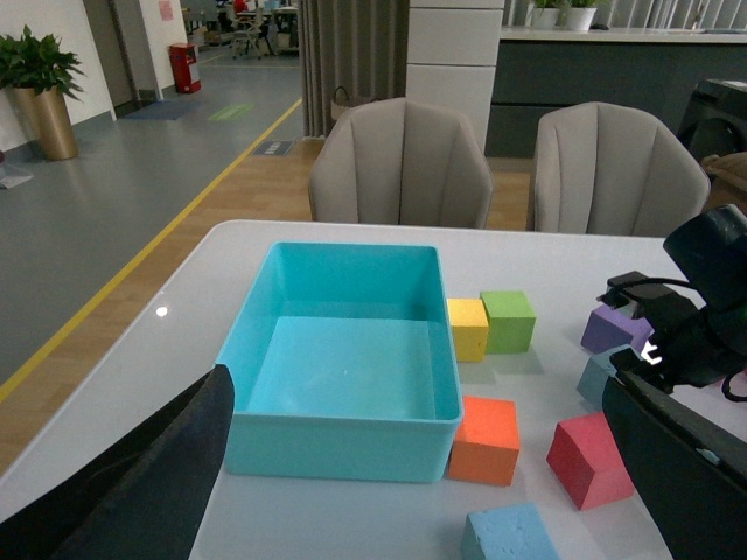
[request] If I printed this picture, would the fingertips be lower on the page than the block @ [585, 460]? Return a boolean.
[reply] False.
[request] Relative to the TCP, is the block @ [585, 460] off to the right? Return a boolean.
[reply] True
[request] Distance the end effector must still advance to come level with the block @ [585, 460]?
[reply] 20.0 centimeters.
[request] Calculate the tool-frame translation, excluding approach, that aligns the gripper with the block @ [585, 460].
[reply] 18.0 centimeters to the right, 26.9 centimeters down.
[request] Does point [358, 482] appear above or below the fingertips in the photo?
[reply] Below.
